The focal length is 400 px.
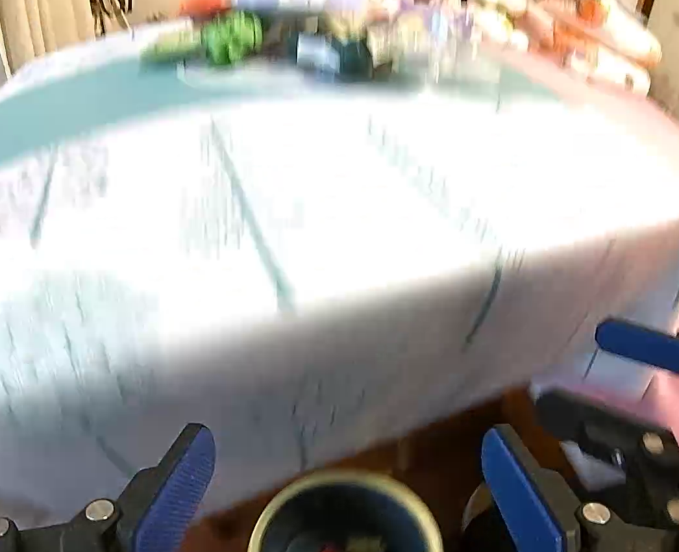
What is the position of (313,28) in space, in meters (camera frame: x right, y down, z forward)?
(-0.022, -0.210, 0.290)

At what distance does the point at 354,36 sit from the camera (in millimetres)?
271

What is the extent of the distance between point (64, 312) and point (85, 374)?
3.0 centimetres

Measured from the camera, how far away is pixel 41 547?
5.2 centimetres

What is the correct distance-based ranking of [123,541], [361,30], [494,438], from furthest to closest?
[361,30] > [494,438] > [123,541]

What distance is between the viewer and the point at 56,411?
96 millimetres

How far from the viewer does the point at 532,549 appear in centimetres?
6.4

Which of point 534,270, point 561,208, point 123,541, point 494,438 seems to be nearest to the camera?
point 123,541

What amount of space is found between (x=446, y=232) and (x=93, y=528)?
0.155 m

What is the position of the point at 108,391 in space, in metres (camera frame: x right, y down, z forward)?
(-0.069, 0.032, 0.102)

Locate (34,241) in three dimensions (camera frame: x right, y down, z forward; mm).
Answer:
(-137, -20, 142)

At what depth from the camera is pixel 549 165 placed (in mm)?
225

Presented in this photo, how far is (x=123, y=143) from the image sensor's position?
20.2 cm

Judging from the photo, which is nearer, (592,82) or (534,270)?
(534,270)

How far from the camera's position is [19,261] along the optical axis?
0.133m

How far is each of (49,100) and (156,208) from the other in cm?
26.6

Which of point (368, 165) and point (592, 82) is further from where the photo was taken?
point (592, 82)

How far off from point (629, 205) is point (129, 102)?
1.171ft

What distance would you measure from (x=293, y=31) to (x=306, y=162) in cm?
19.5

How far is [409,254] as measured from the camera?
148mm

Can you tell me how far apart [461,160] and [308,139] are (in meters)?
0.084

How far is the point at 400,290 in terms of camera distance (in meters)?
0.135
